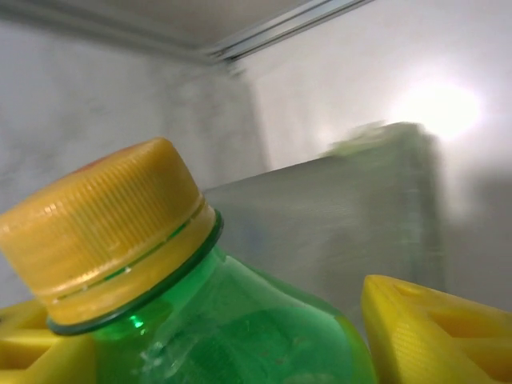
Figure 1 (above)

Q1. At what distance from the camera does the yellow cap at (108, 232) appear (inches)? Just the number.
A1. 2.5

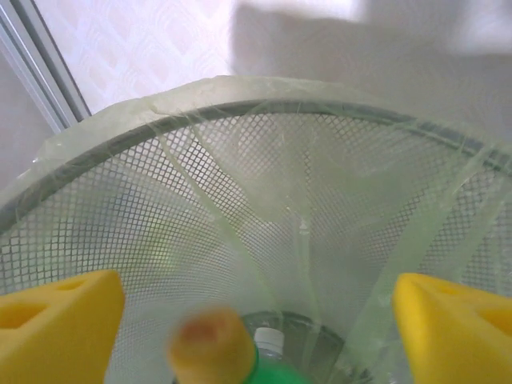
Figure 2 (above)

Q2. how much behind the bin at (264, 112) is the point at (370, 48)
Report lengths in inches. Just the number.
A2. 1.4

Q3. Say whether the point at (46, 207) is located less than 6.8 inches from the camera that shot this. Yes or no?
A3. yes

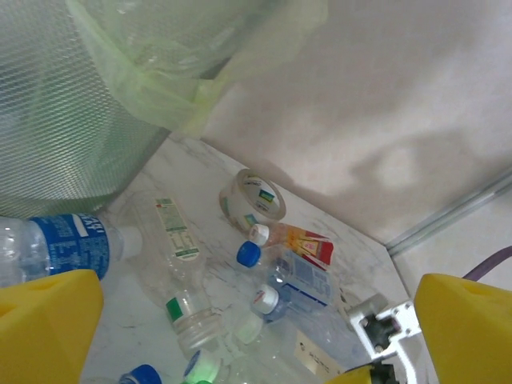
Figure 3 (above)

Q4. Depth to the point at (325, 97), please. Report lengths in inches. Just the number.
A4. 21.5

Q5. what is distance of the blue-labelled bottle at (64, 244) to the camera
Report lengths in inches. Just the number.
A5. 9.1

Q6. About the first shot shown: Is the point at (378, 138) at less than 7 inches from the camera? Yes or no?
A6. no

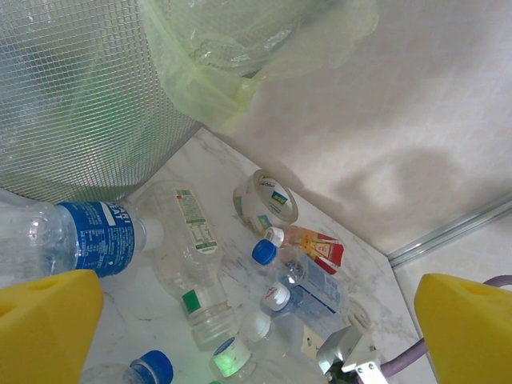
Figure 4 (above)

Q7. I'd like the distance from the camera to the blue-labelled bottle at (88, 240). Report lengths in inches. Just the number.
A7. 8.9

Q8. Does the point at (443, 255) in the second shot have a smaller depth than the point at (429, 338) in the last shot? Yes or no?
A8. no

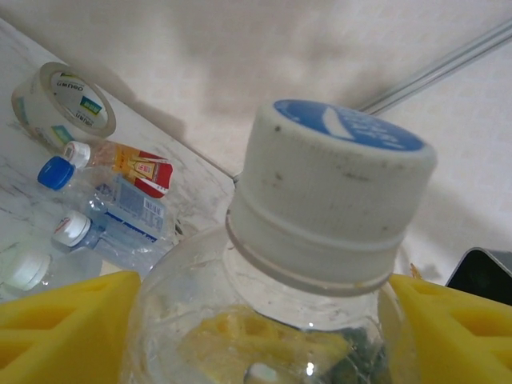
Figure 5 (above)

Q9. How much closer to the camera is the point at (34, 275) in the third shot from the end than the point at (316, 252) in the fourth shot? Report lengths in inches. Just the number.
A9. 9.7

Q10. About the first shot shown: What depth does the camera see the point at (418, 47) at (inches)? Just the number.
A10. 18.5

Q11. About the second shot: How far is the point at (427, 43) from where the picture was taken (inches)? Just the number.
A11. 7.4

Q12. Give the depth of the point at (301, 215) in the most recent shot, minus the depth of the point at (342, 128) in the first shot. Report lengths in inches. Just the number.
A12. -19.1

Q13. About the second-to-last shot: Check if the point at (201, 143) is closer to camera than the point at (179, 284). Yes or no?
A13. no

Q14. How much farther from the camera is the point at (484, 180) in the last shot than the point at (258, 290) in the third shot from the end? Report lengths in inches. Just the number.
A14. 9.1

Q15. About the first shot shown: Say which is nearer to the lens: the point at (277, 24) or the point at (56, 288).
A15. point at (56, 288)

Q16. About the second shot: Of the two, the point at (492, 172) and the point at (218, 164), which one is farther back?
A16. point at (218, 164)

